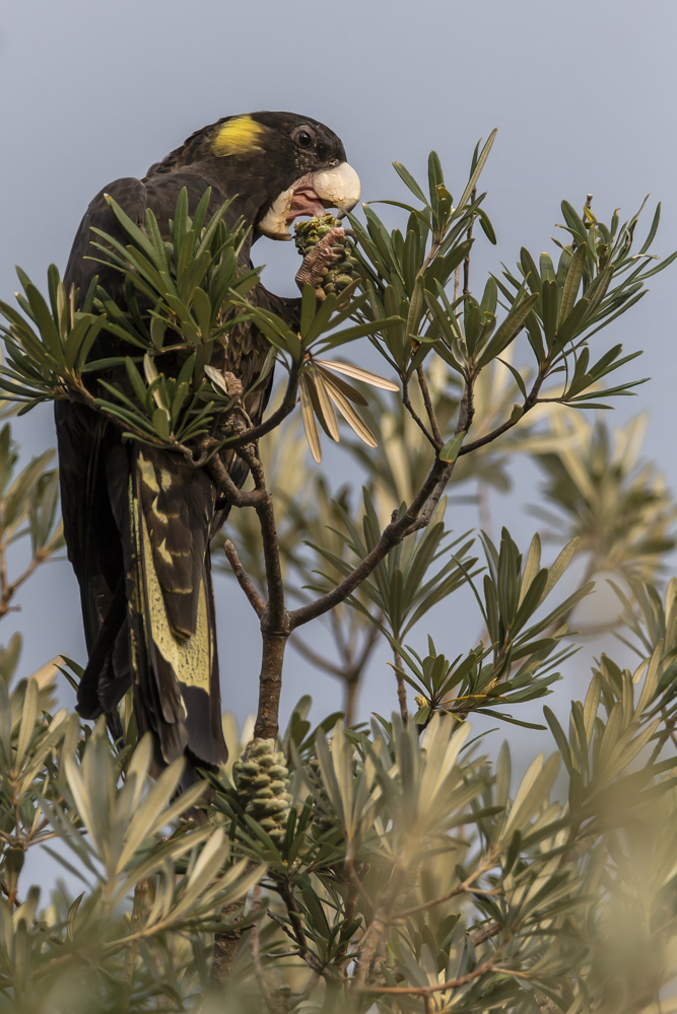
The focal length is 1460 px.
Say how much deeper the black cockatoo located at x=157, y=488 sits than the brown branch located at x=272, y=608. Report lengths in centimeters. Round it.
24
Please report the distance between the lens and the green pine cone located at x=264, y=786. Report lengths in centimeters. Round it.
94
If I'm looking through this camera, how far away is the spot at x=562, y=484? Report lengths in centimeters. Round it.
169
Compute the norm of the vector from the brown branch located at x=272, y=608 to the green pine cone located at x=264, y=786. Report lengths in centimeters. Round it.
15
distance from camera to the tree branch located at x=377, y=552? Report lengths in centimeters. Round it.
101
